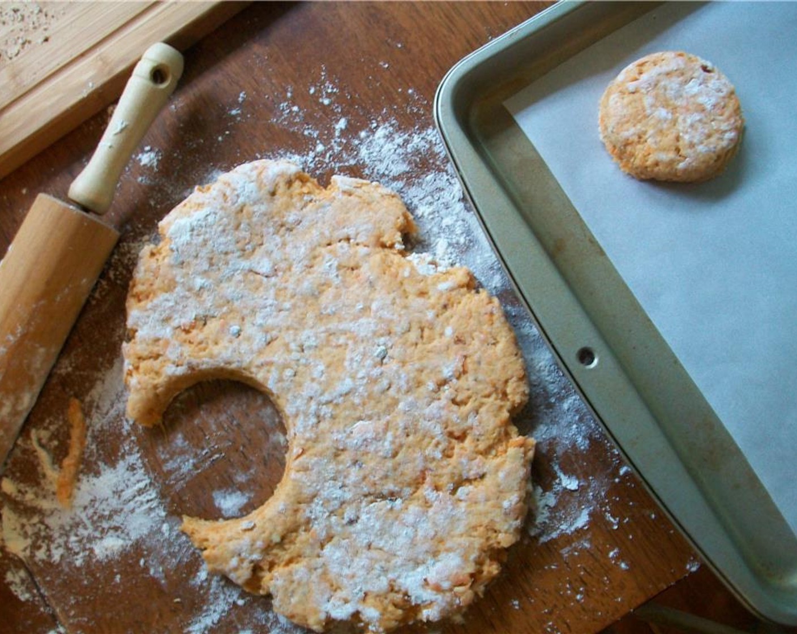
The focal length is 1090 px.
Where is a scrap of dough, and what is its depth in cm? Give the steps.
Pixel: (72, 454)
Opposite edges: (64, 506), (80, 401)
Size in pixels = √((80 - 64)² + (506 - 401)²) = 106 px
Real size ≈ 5.3 cm
Depth = focal length × real size / size in pixels = 1090 × 5.3 / 106 = 54.5 cm
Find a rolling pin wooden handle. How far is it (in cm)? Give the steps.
Pixel: (128, 125)
Opposite edges: (84, 206), (171, 47)
Size in pixels = √((171 - 84)² + (206 - 47)²) = 181 px
Real size ≈ 8.8 cm
Depth = focal length × real size / size in pixels = 1090 × 8.8 / 181 = 53.0 cm
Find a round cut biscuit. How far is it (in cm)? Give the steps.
Pixel: (670, 118)
Opposite edges: (600, 108), (742, 128)
Size in pixels = √((742 - 600)² + (128 - 108)²) = 143 px
Real size ≈ 6.9 cm
Depth = focal length × real size / size in pixels = 1090 × 6.9 / 143 = 52.6 cm
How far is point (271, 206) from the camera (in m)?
0.531
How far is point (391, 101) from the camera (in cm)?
55.1
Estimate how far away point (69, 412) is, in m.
0.546
